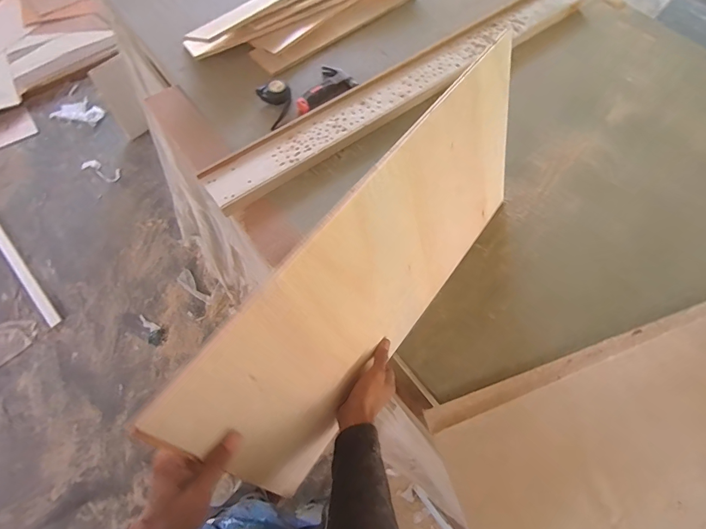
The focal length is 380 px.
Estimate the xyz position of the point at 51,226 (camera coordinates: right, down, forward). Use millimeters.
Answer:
(-1248, -159, 1582)

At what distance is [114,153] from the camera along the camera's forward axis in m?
1.766

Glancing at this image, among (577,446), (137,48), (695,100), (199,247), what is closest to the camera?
(577,446)

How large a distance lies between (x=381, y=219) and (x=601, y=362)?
50.1 cm

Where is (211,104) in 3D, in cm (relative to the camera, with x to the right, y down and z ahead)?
(-36.3, -41.2, 98.2)

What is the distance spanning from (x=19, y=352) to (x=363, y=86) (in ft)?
4.938

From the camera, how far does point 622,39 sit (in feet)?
3.403

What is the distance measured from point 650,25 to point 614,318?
0.923 metres

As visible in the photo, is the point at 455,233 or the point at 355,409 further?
the point at 455,233

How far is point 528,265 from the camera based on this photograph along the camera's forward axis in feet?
2.502

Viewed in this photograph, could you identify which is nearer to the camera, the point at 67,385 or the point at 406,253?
the point at 406,253

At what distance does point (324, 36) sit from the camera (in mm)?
1001

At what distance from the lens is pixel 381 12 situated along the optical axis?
40.93 inches

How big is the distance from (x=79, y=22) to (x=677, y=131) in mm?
2575

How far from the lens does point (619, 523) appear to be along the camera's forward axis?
567 millimetres

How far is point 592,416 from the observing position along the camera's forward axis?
2.053 ft

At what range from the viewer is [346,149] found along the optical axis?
86.7 cm

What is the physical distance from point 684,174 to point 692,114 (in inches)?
8.67

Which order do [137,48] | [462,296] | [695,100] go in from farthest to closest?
[137,48] > [695,100] > [462,296]

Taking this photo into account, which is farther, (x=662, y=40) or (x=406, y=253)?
(x=662, y=40)

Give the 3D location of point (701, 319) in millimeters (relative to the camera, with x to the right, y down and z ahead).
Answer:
(649, 103, 712)

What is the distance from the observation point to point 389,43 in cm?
102.0

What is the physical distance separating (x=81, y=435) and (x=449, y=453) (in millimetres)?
1285
